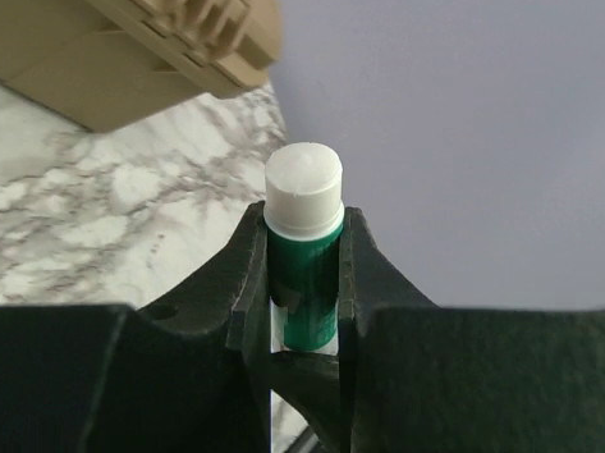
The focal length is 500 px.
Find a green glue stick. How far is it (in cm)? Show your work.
Position in the image: (302, 173)
Edge pixels: (267, 247), (337, 247)
Size in the image = 337 − 267 = 70 px
Actual size ≈ 1.5 cm
Depth = focal length × actual size ÷ size in the image = 500 × 1.5 ÷ 70 = 10.7 cm
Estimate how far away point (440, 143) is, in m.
0.814
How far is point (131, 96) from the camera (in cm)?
43.8
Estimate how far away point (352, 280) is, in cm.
9.0
